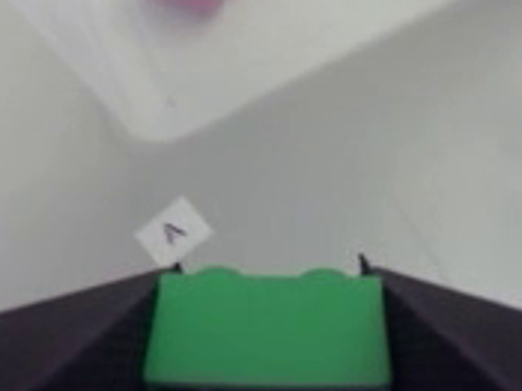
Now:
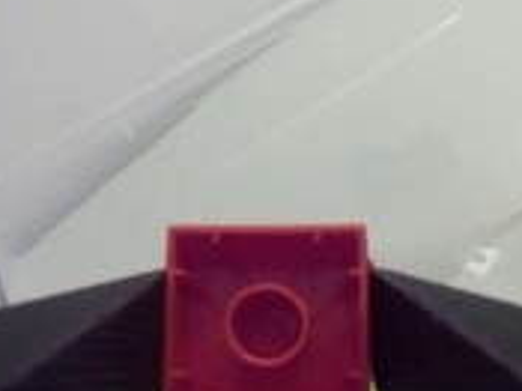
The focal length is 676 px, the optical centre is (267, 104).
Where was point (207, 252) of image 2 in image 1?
moved
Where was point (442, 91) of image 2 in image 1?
out of view
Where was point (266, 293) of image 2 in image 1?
moved
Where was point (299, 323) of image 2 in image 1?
moved
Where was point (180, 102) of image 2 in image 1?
out of view
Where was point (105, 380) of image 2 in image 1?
on the gripper
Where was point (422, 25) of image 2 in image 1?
out of view
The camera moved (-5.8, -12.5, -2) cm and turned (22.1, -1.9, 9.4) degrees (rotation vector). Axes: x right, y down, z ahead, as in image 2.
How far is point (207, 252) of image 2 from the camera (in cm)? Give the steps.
In image 1: it moved, so can't triangulate
Depth ≈ 10.3 cm
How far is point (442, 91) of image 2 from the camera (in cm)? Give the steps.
In image 1: out of view, so can't triangulate
Depth ≈ 29.2 cm
